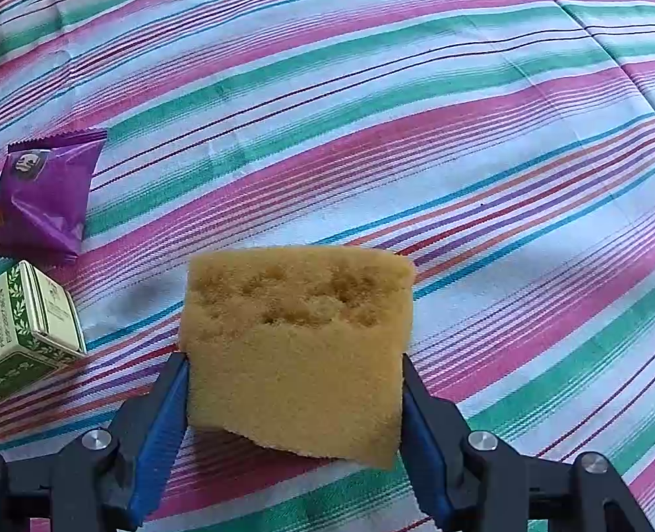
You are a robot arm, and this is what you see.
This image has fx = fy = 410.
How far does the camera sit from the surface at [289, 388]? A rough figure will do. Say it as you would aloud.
four inches
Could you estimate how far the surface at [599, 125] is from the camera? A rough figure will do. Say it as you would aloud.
seven inches
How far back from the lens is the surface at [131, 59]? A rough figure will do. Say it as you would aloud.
seven inches
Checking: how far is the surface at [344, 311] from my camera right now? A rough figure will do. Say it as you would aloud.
four inches
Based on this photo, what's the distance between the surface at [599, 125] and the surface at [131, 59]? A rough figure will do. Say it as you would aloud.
ten inches
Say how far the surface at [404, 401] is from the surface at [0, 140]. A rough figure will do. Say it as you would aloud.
nine inches
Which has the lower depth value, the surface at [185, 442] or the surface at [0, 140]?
the surface at [185, 442]
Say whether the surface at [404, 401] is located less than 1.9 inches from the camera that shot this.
no
